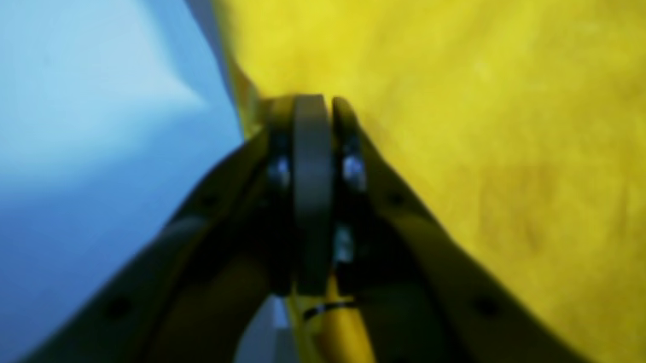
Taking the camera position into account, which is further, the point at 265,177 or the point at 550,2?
the point at 550,2

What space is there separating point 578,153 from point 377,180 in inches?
3.72

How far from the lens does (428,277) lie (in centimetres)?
6.8

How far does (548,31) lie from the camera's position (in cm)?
14.4

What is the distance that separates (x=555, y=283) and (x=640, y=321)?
0.114 ft

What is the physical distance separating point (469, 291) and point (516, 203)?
96 mm

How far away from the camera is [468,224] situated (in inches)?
5.91

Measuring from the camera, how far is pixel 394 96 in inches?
5.32

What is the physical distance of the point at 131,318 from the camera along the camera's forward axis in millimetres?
61

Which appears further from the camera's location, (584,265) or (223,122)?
(584,265)

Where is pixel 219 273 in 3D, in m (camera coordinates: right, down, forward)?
(-0.018, 0.016, 0.080)

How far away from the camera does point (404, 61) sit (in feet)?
0.440

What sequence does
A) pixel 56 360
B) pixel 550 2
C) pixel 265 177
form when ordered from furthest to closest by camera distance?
pixel 550 2
pixel 265 177
pixel 56 360

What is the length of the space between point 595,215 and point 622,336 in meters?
0.046

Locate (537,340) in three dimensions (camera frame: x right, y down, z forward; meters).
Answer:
(0.027, 0.020, 0.060)

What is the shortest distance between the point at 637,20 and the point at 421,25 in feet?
0.248

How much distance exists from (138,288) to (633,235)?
6.42 inches

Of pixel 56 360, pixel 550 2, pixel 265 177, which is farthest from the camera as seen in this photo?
pixel 550 2

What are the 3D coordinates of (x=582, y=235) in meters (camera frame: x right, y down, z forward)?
(0.087, 0.018, 0.160)

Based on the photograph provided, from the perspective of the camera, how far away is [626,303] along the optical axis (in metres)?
0.166

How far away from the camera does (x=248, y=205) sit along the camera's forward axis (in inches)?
3.44

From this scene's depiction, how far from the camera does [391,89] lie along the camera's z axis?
0.135 m

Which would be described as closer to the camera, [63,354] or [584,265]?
[63,354]
